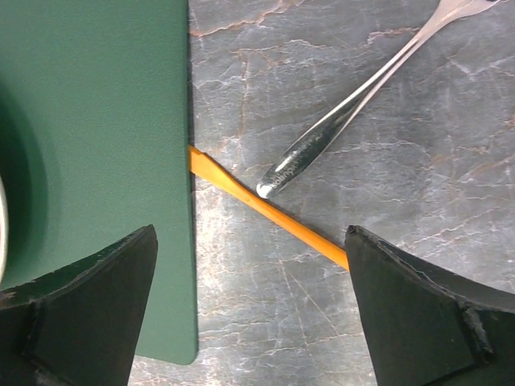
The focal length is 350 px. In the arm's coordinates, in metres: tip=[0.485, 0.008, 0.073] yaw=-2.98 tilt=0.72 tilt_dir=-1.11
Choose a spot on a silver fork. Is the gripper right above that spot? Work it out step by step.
Silver fork: at (292, 165)
Going straight down, the gripper lands at: (277, 201)
Offset right in the image ≈ 0.010 m
Offset up in the image ≈ 0.023 m
Image right, in the arm's axes = (cos(yaw), sin(yaw)) = (cos(-2.98), sin(-2.98)) = (-0.987, -0.161)
Image up, in the arm's axes = (-sin(yaw), cos(yaw)) = (0.161, -0.987)
Move = offset right × image right + offset up × image up = 0.010 × (-0.987, -0.161) + 0.023 × (0.161, -0.987) = (-0.006, -0.024) m
Target = tip + move = (0.485, 0.008) + (-0.006, -0.024) = (0.479, -0.016) m
Distance to move = √((-0.006)² + (-0.024)²) = 0.025 m
Lined up (within 0.02 m)? 0.025 ≥ 0.02, so no
